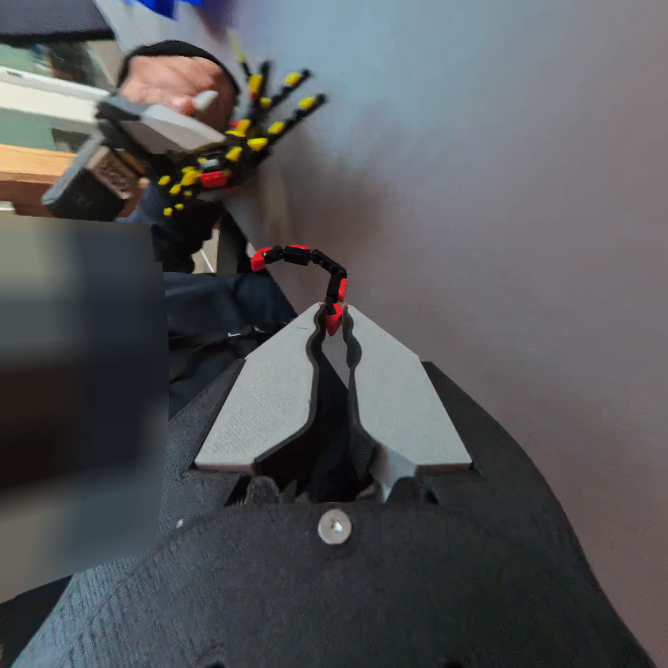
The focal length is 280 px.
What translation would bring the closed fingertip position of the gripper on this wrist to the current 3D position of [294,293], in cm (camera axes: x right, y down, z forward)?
(-4.4, -3.2, 16.2)

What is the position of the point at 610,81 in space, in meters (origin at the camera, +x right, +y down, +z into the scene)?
(0.106, -0.097, 0.108)

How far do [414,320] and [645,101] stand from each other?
0.136 metres

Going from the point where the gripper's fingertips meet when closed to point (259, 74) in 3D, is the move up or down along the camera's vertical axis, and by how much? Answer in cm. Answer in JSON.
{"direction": "up", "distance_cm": 11.6}

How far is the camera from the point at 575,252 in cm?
12.6

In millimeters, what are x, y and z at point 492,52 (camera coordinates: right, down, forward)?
(75, -134, 133)

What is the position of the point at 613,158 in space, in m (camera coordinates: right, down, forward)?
(0.111, -0.070, 0.111)

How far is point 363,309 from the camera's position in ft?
0.779

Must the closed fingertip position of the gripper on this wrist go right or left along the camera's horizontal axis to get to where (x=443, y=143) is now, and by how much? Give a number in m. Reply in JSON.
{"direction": "right", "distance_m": 0.062}

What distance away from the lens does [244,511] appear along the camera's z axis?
0.052m

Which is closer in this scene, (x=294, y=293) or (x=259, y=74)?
(x=259, y=74)

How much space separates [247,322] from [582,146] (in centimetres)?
38.0

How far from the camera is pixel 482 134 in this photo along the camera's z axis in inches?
5.64

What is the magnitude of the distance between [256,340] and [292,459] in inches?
13.28

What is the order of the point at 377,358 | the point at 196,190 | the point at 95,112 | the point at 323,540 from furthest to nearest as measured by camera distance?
the point at 95,112
the point at 196,190
the point at 377,358
the point at 323,540

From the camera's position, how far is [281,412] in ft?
0.251

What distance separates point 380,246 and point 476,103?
9.3 centimetres

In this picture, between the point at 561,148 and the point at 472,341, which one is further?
the point at 472,341

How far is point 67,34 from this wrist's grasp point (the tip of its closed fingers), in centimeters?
114.6

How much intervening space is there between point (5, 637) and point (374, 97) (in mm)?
463

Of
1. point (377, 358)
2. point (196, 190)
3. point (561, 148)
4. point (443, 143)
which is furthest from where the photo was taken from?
point (196, 190)

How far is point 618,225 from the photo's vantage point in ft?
0.374

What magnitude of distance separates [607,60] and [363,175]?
0.426 feet

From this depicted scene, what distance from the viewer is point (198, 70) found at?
9.28 inches

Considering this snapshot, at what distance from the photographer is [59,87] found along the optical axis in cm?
350.3

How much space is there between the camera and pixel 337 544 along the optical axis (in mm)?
49

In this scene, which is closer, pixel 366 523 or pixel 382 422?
pixel 366 523
